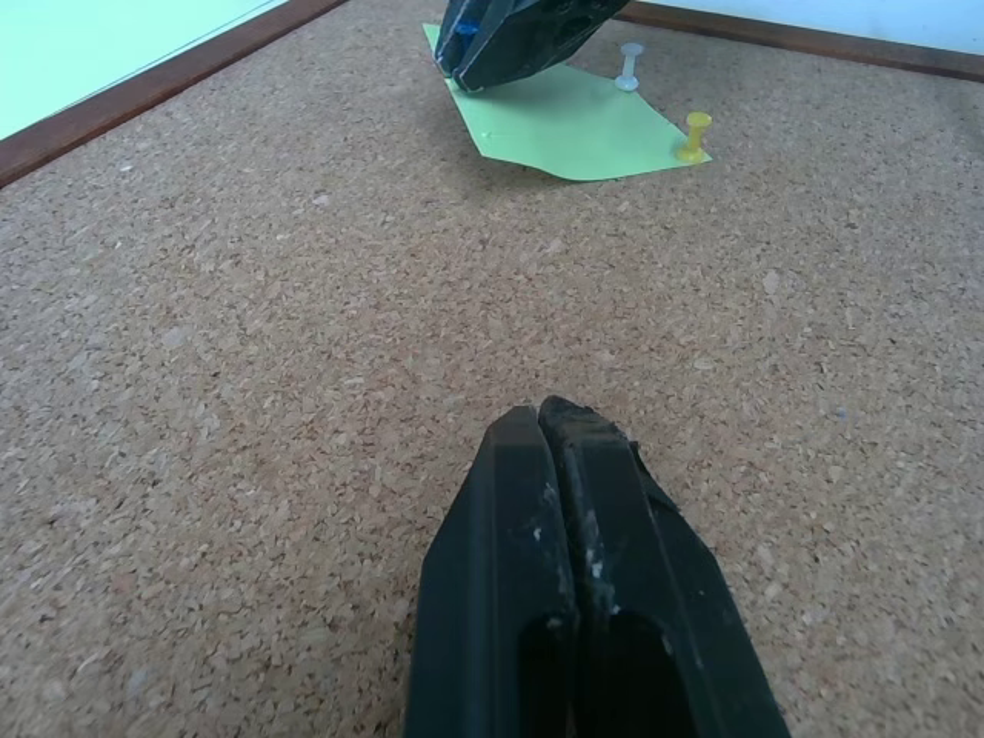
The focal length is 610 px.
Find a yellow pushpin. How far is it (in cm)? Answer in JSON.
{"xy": [698, 122], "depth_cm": 16.3}
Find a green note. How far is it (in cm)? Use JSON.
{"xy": [561, 122], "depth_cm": 17.7}
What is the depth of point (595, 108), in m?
0.186
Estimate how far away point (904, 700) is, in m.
0.082
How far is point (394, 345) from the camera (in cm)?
12.2
